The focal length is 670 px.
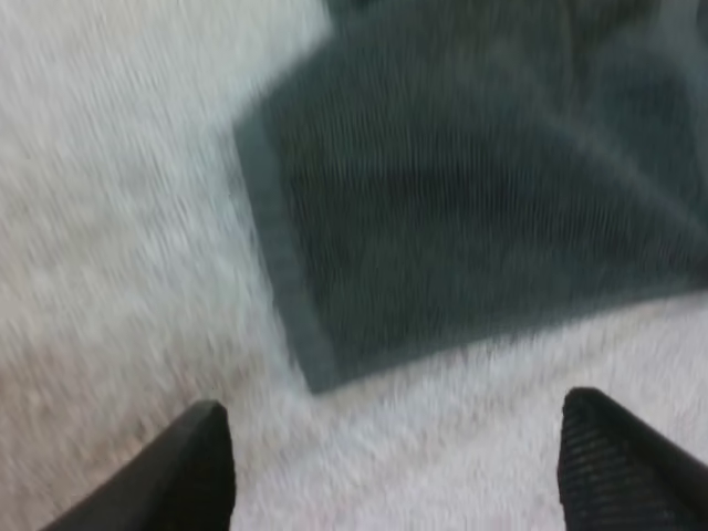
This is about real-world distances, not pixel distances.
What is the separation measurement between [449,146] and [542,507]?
14.7 cm

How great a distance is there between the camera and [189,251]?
0.237m

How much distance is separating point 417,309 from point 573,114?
11.4 cm

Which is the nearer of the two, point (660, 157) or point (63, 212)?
point (63, 212)

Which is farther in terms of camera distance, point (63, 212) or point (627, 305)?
point (627, 305)

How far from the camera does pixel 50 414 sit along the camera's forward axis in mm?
213

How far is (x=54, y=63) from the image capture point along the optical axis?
23.1cm

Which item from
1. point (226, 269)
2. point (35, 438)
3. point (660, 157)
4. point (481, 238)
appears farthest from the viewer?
point (660, 157)

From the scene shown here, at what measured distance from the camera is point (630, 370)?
0.292 meters

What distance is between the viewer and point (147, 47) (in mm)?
243

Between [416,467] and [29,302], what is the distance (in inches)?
5.70

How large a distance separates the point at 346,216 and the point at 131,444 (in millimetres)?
108

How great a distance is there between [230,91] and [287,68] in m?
0.024

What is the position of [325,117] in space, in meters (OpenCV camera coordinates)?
(-0.016, -0.060, 0.252)

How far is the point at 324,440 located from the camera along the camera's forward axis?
0.792 feet

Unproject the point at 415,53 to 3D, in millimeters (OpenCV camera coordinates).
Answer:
(18, -89, 267)

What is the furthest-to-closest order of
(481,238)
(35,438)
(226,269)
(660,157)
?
(660,157) → (481,238) → (226,269) → (35,438)

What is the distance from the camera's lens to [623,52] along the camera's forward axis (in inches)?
12.07

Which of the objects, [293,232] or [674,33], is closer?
[293,232]

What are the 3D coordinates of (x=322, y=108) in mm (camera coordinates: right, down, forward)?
(-17, -63, 252)

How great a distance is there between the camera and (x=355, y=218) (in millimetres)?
254

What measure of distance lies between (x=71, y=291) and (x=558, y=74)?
0.213 metres

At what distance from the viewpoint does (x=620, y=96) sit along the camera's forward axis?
305mm
